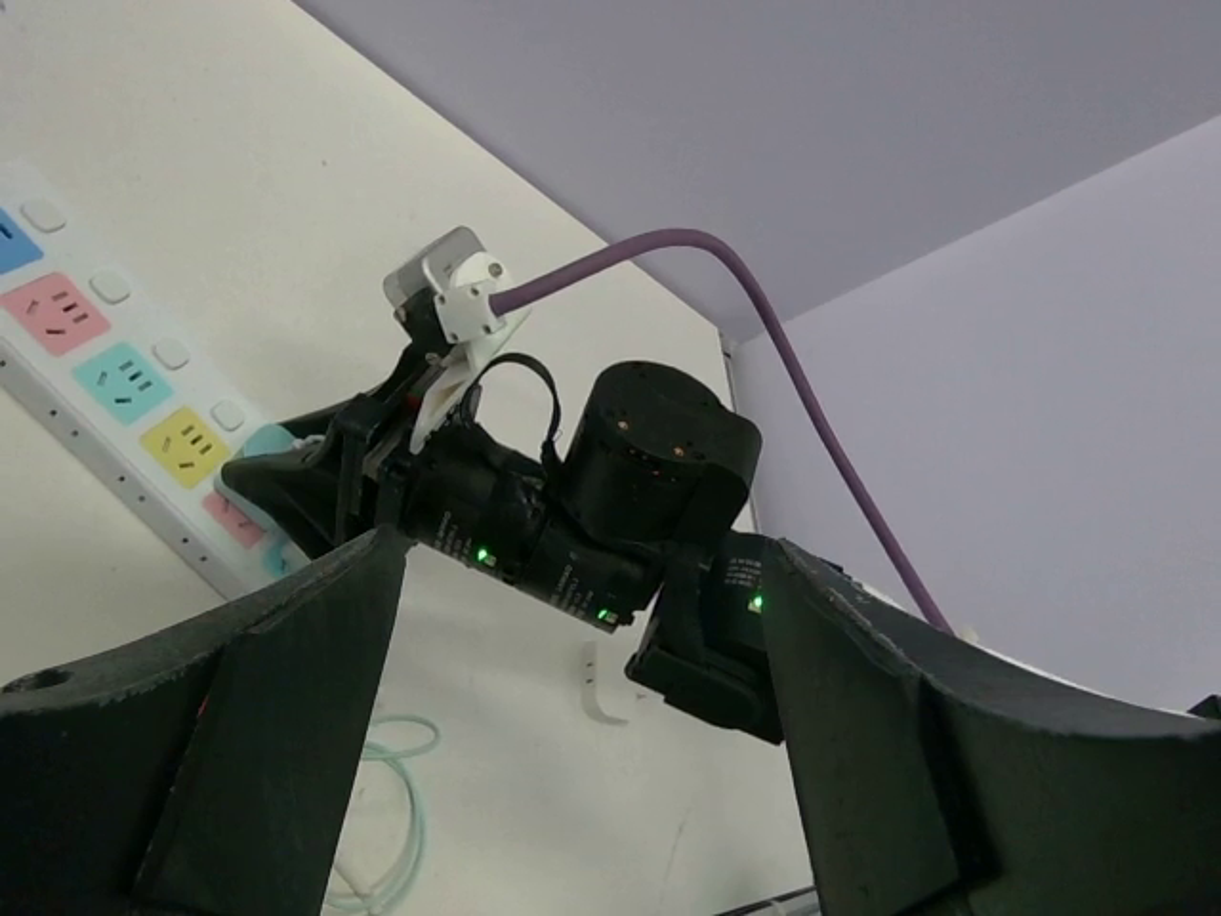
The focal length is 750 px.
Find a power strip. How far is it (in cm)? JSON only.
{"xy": [96, 357], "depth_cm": 37.2}
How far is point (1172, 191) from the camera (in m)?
0.79
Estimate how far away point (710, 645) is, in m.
0.31
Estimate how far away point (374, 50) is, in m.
0.63
